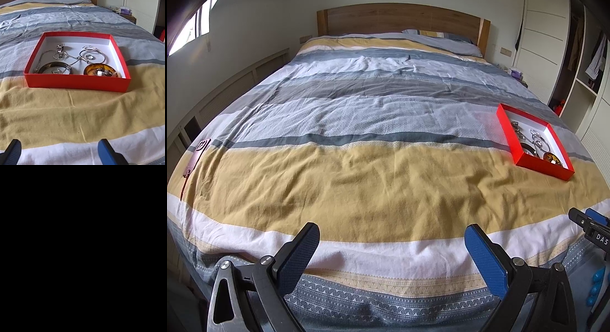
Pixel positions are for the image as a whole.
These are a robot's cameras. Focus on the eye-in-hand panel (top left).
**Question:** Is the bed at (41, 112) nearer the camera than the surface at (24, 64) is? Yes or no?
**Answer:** yes

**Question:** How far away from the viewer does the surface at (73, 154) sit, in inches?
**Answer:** approximately 5.7 in

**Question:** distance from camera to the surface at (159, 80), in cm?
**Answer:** approximately 28.9 cm

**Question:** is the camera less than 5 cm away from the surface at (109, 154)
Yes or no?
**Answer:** no

